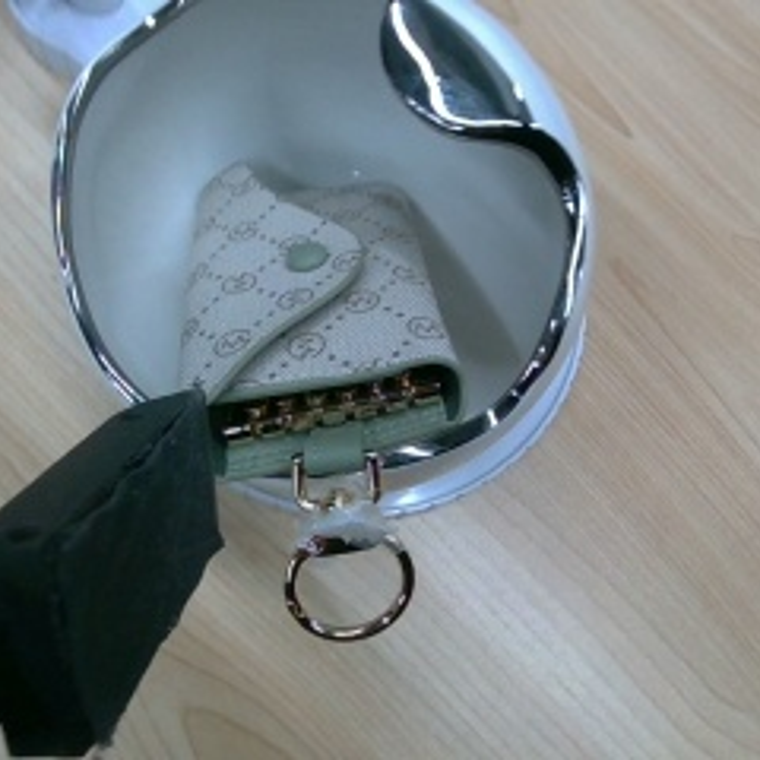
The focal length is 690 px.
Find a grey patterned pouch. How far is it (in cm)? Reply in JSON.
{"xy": [318, 359], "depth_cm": 15.0}
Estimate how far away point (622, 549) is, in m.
0.252
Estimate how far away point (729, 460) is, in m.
0.272
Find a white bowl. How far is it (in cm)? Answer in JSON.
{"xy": [346, 90], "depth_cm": 20.2}
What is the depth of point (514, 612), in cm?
23.7
